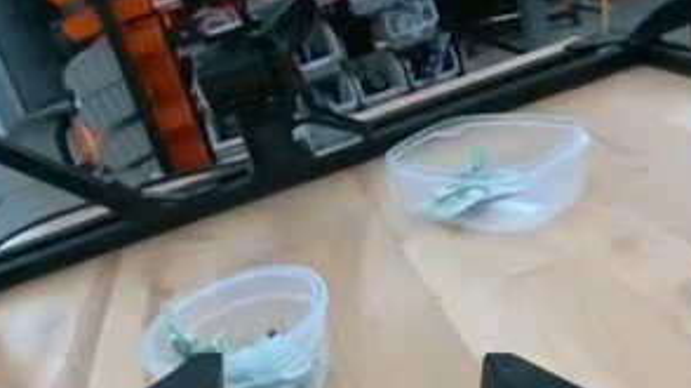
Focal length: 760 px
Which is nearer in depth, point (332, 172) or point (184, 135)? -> That would be point (332, 172).
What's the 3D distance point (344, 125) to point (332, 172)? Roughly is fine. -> Just about 63 mm.
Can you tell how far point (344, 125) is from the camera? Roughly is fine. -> About 793 mm.
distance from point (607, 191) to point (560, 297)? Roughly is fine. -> About 136 mm, straight-line.
